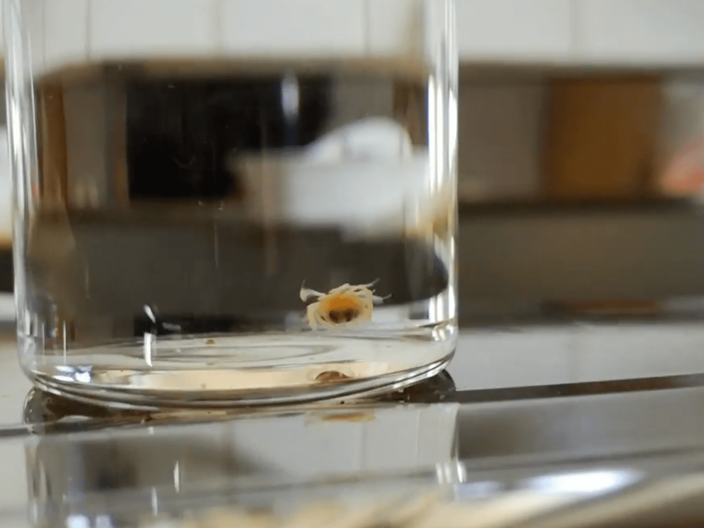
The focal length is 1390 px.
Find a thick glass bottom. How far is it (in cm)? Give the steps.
Location: (243, 368)
Edge pixels: (30, 375), (449, 357)
Apparent size = √((449 − 30)² + (375 − 357)²) = 419 px
Actual size ≈ 6.4 cm
Depth = focal length × actual size ÷ apparent size = 1390 × 6.4 ÷ 419 = 21.2 cm
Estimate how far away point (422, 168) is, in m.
0.240
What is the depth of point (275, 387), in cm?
20.4
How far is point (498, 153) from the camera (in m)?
0.308
